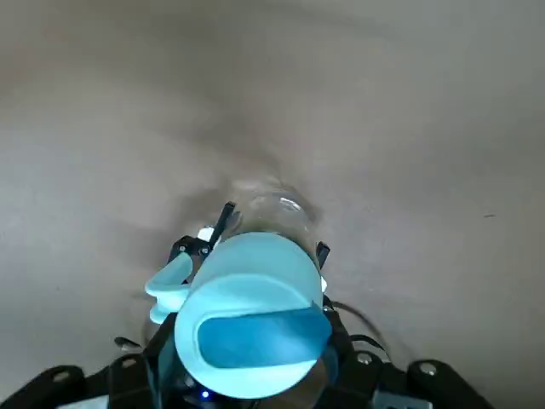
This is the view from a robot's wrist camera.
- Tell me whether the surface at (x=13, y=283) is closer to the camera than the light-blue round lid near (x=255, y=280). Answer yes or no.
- No
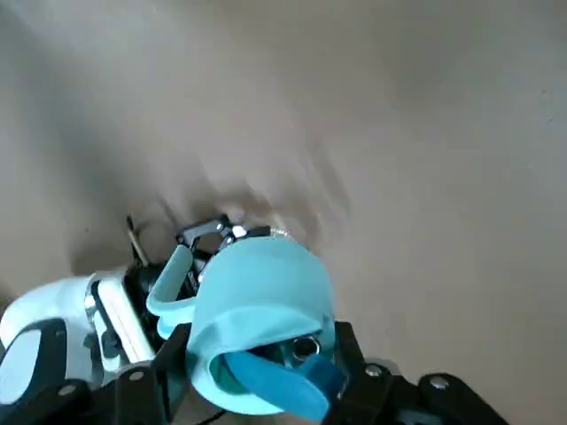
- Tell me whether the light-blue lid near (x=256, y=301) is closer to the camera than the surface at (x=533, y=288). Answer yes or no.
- Yes
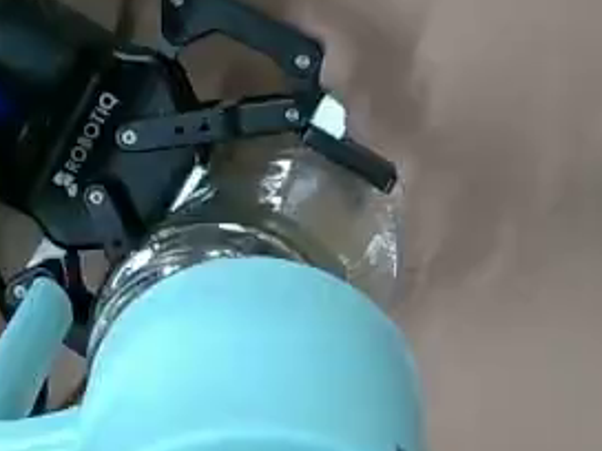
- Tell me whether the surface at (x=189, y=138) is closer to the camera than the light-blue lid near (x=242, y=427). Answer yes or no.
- No
